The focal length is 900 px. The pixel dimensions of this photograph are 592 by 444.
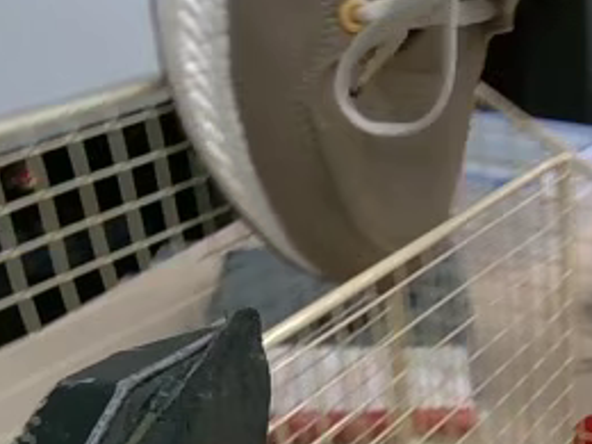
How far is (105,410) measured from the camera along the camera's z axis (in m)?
0.072

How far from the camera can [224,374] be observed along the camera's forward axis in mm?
88

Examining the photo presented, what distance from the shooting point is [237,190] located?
9.35 inches

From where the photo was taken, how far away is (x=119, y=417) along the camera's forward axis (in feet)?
0.236

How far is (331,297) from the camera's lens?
20.1 centimetres

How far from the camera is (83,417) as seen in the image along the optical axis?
7.2 centimetres

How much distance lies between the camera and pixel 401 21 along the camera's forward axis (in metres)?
0.226

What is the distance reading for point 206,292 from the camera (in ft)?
2.067
